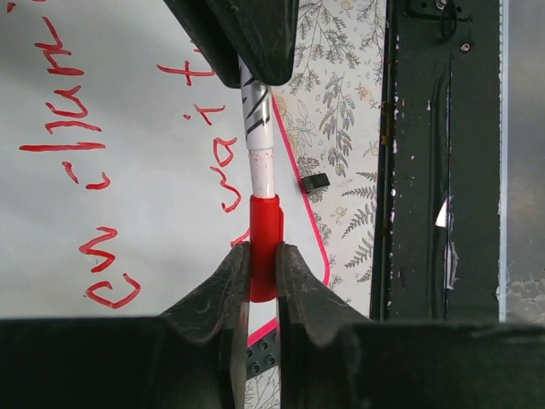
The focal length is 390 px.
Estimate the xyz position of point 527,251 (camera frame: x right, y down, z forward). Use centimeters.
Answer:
(27.4, 5.0, 41.0)

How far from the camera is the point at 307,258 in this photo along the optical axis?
0.342 meters

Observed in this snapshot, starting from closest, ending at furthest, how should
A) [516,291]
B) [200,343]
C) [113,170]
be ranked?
[200,343], [113,170], [516,291]

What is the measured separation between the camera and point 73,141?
208 mm

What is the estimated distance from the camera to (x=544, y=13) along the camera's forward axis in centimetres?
43.3

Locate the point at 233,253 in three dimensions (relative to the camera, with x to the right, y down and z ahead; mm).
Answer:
(-13, 16, 127)

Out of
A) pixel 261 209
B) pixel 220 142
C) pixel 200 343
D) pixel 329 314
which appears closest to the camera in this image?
pixel 200 343

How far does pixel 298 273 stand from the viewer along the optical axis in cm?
10.9

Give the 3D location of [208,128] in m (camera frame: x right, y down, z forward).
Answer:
(-0.048, -0.057, 0.289)

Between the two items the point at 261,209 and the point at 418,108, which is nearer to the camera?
the point at 261,209

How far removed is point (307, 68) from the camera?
0.402 meters

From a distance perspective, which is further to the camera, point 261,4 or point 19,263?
point 19,263

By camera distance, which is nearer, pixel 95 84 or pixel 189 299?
pixel 189 299

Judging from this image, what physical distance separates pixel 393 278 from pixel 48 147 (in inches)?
12.86

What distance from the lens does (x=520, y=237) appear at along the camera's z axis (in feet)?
1.346

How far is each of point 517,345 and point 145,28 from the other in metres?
0.292

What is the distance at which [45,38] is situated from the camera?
21.0 cm

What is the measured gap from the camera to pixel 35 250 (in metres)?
0.178

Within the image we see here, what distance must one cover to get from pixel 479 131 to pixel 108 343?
1.501 feet

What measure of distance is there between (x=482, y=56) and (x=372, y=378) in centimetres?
48.2

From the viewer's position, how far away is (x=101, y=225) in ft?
0.678

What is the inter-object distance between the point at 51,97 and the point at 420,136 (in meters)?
0.342
